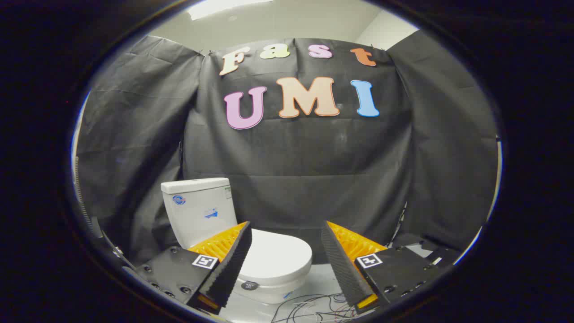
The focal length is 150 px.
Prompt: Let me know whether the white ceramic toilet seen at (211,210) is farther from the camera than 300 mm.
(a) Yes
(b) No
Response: (a) Yes

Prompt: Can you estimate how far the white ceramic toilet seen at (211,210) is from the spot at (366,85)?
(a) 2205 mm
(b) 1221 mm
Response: (b) 1221 mm

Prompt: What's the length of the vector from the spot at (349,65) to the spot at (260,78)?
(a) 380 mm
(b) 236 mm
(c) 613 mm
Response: (c) 613 mm

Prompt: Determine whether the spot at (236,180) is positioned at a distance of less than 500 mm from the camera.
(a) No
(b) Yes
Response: (a) No

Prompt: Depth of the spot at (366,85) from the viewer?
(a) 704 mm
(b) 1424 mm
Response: (a) 704 mm

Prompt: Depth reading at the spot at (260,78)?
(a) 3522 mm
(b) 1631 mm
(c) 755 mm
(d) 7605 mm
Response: (c) 755 mm

